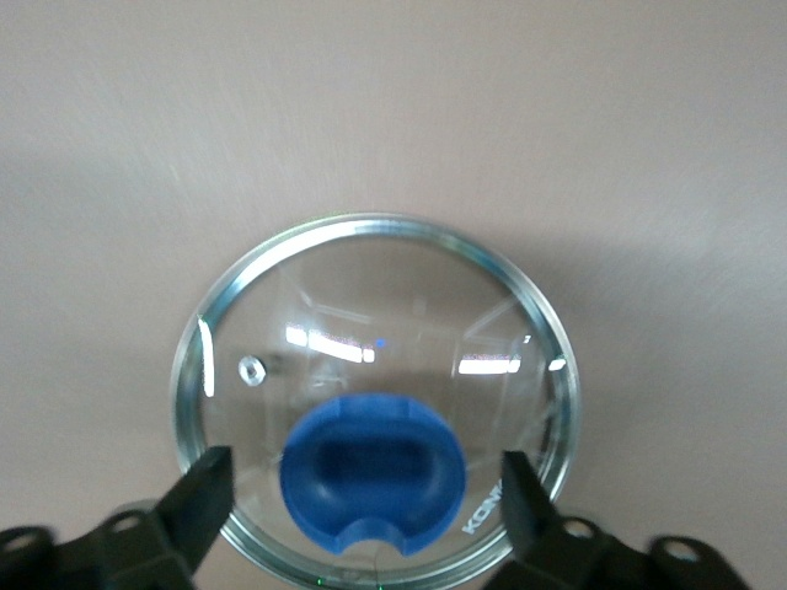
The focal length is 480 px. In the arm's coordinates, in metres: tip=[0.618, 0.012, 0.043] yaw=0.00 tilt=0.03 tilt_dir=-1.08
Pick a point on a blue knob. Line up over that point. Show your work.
Blue knob: pixel (369, 473)
Spot straight below the gripper: (367, 480)
Gap right in the image: about 0.002 m
Gap up in the image: about 0.005 m
Image right, in the arm's axes = (cos(yaw), sin(yaw)) = (cos(0.00), sin(0.00)) = (1.000, 0.000)
Image up, in the arm's axes = (-sin(yaw), cos(yaw)) = (0.000, 1.000)
Move = gap right * image right + gap up * image up = 0.002 * (1.000, 0.000) + 0.005 * (0.000, 1.000) = (0.002, 0.005) m
Target = tip + move = (0.618, 0.012) + (0.002, 0.005) = (0.620, 0.017) m
Distance to move = sqrt(0.002^2 + 0.005^2) = 0.005 m
Lined up before the move (within 0.02 m)? 0.005 < 0.02, so yes
